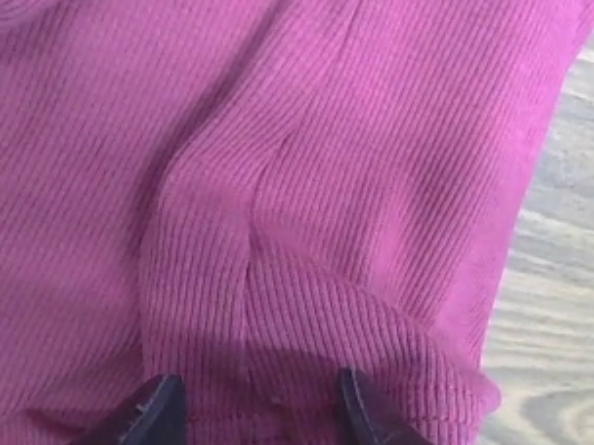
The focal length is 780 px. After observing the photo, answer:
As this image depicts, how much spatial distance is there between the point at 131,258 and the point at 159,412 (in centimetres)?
4.9

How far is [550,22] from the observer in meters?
0.166

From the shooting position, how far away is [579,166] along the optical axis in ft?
0.650

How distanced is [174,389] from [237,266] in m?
0.027

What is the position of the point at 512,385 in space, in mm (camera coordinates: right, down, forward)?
(58, 44, 205)

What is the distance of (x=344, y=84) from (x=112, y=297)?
0.216 ft

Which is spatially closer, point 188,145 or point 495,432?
point 188,145

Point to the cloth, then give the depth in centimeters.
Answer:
[47,114], 15.3 centimeters

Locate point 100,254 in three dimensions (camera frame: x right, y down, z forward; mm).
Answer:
(-41, 7, 160)

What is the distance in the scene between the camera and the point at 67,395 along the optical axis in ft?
0.538

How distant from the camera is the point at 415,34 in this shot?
0.540 ft

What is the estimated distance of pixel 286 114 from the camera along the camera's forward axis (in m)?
0.161

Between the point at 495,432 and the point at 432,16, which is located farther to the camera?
the point at 495,432

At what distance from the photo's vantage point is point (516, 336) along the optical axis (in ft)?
0.663

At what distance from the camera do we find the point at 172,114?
0.524ft

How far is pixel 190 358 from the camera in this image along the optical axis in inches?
5.97

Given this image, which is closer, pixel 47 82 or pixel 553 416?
pixel 47 82

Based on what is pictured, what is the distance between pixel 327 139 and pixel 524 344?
82mm
